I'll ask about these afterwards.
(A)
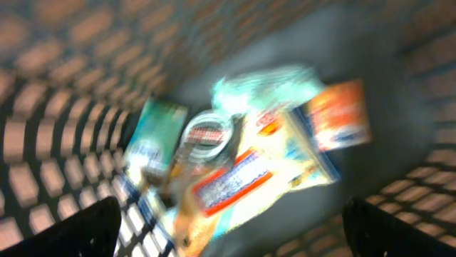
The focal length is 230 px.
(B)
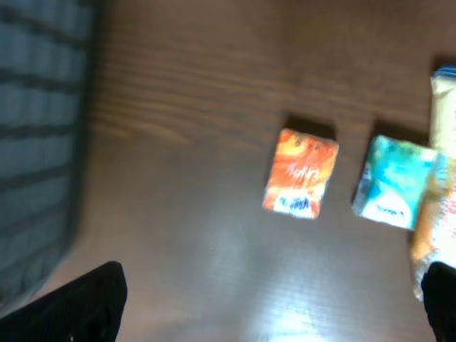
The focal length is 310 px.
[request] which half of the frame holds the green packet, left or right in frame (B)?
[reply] right
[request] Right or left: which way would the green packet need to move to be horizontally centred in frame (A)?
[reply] right
